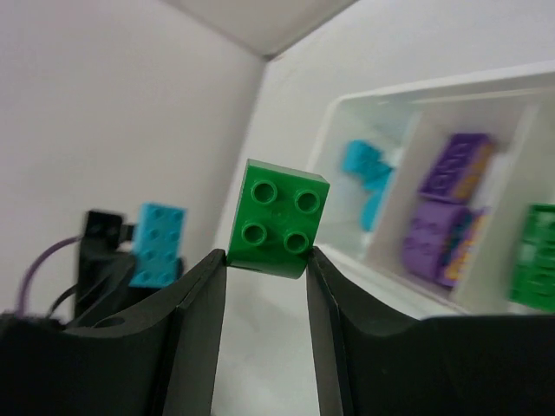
**Question:** Could you figure out which of pixel (198,24) and pixel (514,151) is farther away? Reply in plain English.
**Answer:** Pixel (198,24), I'd say.

**Question:** Given 0.1 meters, is pixel (528,284) nearer the camera than that? Yes or no?
**Answer:** No.

**Question:** Which one is farther, camera-wise: pixel (48,91) or pixel (386,295)? Reply in plain English.
**Answer:** Pixel (48,91) is farther.

